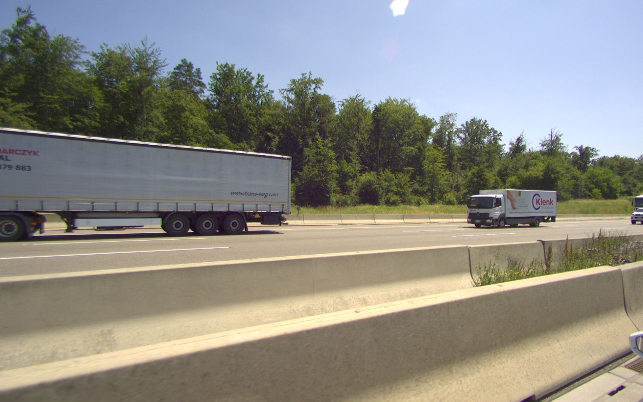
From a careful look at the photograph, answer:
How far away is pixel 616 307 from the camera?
3.78m

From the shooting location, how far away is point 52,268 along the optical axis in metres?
7.09

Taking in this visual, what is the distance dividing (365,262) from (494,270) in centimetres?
240

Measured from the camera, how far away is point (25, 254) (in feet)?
29.9

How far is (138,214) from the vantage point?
14.8 m

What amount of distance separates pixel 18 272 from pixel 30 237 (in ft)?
27.8

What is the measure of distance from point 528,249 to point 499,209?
852 inches

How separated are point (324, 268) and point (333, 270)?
0.11m

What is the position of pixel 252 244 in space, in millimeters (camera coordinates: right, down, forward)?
(-2470, 1500, 11819)

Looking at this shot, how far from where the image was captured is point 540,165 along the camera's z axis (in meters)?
79.4

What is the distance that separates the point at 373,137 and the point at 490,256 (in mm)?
73524

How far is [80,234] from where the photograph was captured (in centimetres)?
1473

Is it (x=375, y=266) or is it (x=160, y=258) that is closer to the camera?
(x=375, y=266)

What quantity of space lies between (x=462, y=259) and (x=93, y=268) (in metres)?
7.49

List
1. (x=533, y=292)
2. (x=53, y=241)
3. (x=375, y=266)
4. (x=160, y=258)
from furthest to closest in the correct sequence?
1. (x=53, y=241)
2. (x=160, y=258)
3. (x=375, y=266)
4. (x=533, y=292)

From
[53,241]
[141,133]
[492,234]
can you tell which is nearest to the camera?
[53,241]

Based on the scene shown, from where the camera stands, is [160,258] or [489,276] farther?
[160,258]

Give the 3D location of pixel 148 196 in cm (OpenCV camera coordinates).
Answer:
(-755, -18, 1458)

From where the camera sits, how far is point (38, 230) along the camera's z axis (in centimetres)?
1282

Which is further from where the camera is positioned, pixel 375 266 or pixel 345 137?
pixel 345 137

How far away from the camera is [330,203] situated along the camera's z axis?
49004mm

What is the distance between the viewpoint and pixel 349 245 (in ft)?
39.5

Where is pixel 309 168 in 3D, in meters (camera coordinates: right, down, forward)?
(-0.67, -1.75, 18.66)
